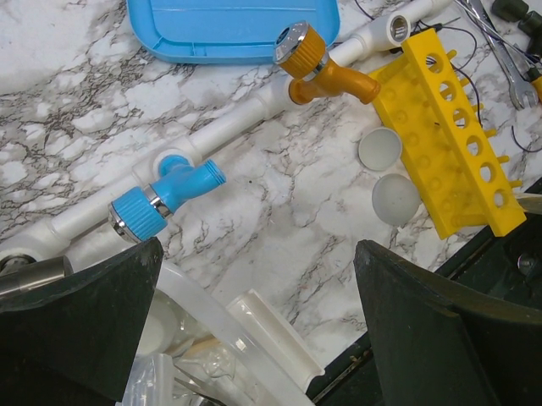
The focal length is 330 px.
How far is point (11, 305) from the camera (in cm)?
7.7
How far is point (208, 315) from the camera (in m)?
0.181
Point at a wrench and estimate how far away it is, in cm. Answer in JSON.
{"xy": [523, 95], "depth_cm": 48.6}
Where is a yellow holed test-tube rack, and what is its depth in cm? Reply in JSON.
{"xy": [434, 145], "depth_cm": 42.4}
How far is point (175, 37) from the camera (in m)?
0.361
